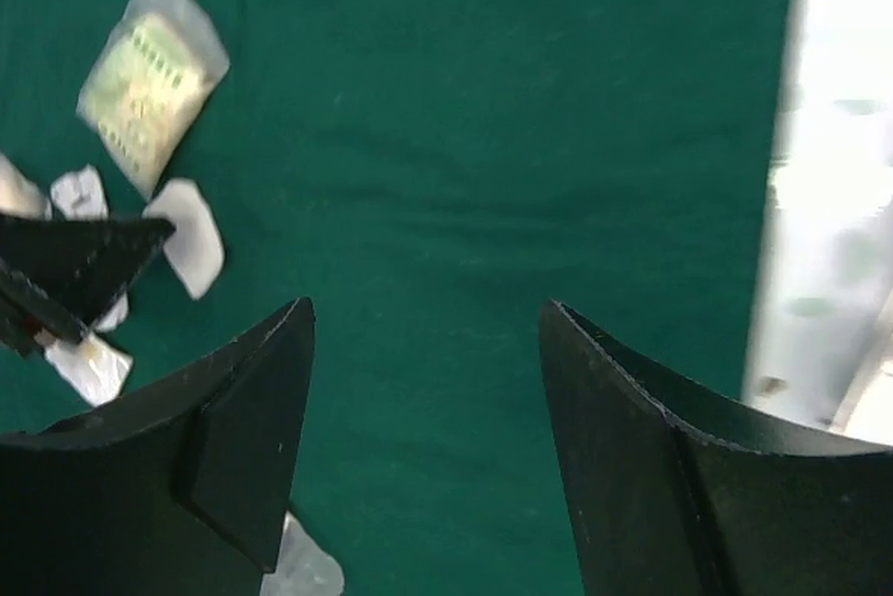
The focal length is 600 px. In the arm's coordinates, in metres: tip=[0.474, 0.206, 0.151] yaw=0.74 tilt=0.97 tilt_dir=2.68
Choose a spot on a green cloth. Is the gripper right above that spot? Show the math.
Green cloth: at (494, 103)
Where the gripper would land: (566, 282)
Offset right in the image ≈ -0.033 m
Offset up in the image ≈ 0.084 m
Image right, in the arm's axes = (cos(yaw), sin(yaw)) = (cos(0.74), sin(0.74)) = (0.738, 0.674)
Image up, in the arm's axes = (-sin(yaw), cos(yaw)) = (-0.674, 0.738)
Move = offset right × image right + offset up × image up = -0.033 × (0.738, 0.674) + 0.084 × (-0.674, 0.738) = (-0.081, 0.040) m
Target = tip + move = (0.474, 0.206) + (-0.081, 0.040) = (0.393, 0.246) m
Distance to move = √((-0.081)² + 0.040²) = 0.090 m
Lined up (within 0.02 m)? 0.090 ≥ 0.02, so no
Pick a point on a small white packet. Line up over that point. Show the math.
Small white packet: at (162, 62)
Where the gripper would land: (566, 282)
Offset right in the image ≈ -0.239 m
Offset up in the image ≈ 0.126 m
Image right, in the arm's axes = (cos(yaw), sin(yaw)) = (cos(0.74), sin(0.74)) = (0.738, 0.674)
Image up, in the arm's axes = (-sin(yaw), cos(yaw)) = (-0.674, 0.738)
Move = offset right × image right + offset up × image up = -0.239 × (0.738, 0.674) + 0.126 × (-0.674, 0.738) = (-0.261, -0.068) m
Target = tip + move = (0.474, 0.206) + (-0.261, -0.068) = (0.213, 0.138) m
Distance to move = √((-0.261)² + (-0.068)²) = 0.270 m
Lined up already (within 0.02 m)? 0.270 ≥ 0.02, so no
